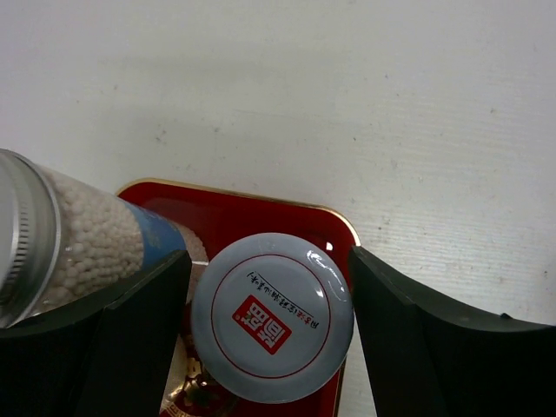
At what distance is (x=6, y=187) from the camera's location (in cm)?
8.6

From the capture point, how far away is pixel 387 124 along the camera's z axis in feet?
0.783

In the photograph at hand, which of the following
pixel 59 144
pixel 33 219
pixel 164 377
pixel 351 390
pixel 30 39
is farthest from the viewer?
pixel 30 39

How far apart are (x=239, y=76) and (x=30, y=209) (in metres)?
0.201

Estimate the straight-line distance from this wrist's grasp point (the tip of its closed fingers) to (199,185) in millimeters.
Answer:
97

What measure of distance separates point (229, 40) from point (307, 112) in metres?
0.088

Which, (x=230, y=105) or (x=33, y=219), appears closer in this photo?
(x=33, y=219)

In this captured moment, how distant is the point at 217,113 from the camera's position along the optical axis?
253 mm

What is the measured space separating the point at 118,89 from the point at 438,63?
0.242 metres

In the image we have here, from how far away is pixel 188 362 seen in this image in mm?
216

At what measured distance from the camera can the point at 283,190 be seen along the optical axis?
9.29 inches

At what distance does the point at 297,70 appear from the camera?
25.4cm

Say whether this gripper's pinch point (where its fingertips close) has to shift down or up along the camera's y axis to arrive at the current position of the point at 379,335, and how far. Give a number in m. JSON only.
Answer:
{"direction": "down", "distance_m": 0.019}

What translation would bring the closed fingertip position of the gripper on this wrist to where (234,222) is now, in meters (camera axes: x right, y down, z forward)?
(-0.026, -0.012, 0.081)

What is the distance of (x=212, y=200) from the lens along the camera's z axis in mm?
229

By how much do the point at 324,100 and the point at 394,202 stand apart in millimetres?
89

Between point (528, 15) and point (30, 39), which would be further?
point (30, 39)

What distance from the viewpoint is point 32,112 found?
26.9 centimetres

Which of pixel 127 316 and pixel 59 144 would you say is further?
pixel 59 144

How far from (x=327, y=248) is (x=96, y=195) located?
0.141 meters

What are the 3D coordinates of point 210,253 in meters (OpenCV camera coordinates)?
(-0.046, 0.028, 0.229)

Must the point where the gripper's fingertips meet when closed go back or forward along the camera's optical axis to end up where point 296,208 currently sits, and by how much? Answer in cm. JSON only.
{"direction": "forward", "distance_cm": 6.7}

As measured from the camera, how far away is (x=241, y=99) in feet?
0.831

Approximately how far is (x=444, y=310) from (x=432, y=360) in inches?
0.58

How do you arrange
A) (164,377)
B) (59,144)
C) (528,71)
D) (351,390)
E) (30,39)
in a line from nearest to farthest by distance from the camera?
(164,377) → (351,390) → (528,71) → (59,144) → (30,39)

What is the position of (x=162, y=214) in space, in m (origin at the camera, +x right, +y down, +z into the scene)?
(-0.081, 0.002, 0.235)

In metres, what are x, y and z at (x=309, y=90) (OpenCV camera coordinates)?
(0.022, -0.088, 0.250)
